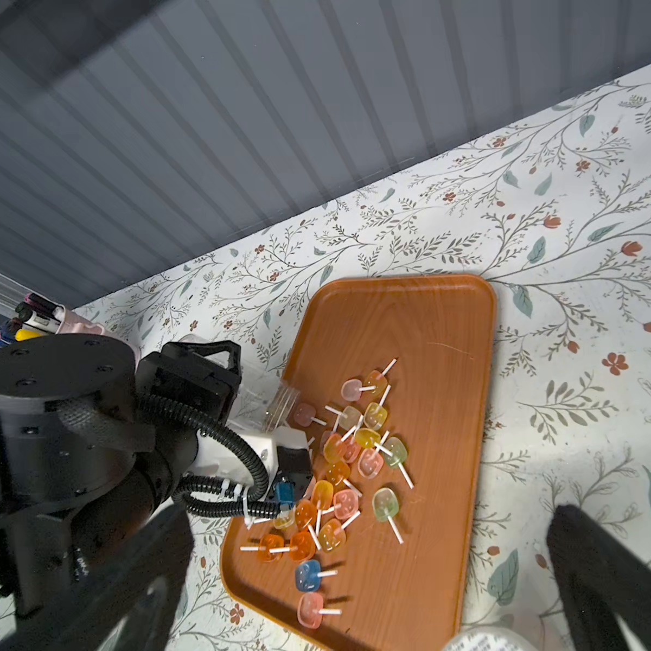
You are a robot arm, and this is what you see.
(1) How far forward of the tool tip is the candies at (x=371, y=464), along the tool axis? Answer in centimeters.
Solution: 17.2 cm.
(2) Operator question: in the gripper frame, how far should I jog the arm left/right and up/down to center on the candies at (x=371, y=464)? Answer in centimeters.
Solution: Left by 0.5 cm, then down by 16.2 cm.
